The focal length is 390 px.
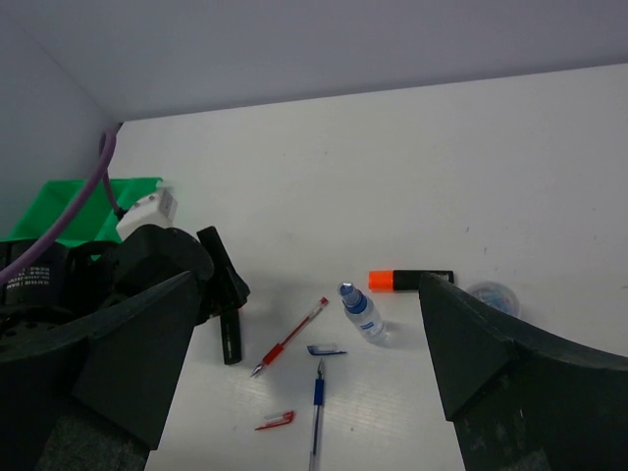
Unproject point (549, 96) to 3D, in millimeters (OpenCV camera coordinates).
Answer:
(344, -206, 576)

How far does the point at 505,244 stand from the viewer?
0.478 metres

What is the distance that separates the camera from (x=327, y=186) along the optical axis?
62.2 cm

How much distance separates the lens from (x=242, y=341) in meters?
0.523

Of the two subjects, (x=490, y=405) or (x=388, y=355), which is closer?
(x=490, y=405)

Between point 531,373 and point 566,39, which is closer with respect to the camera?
point 531,373

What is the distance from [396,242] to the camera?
0.528 m

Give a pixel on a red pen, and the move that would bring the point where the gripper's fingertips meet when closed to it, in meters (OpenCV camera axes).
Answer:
(289, 339), offset (-0.037, 0.119, 0.353)

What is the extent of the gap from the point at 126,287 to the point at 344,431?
0.280 metres

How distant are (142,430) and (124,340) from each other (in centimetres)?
2.9

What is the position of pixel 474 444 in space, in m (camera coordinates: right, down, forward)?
(0.039, 0.054, 0.097)

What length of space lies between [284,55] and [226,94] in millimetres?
180

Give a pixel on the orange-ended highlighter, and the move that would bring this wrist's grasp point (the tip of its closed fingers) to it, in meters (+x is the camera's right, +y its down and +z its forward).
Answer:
[411,280], offset (0.117, 0.040, 0.330)

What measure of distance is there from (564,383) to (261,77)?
0.782 metres

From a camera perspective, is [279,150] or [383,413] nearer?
[383,413]

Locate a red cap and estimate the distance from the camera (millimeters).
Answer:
(274, 421), 453 millimeters

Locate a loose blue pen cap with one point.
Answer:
[325, 349]

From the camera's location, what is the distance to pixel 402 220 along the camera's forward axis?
544 mm

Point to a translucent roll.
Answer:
(490,295)

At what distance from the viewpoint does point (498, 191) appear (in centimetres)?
51.9

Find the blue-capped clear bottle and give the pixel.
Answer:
[362, 314]

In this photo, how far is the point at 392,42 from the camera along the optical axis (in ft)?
2.065

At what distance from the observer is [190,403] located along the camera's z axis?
0.499 m
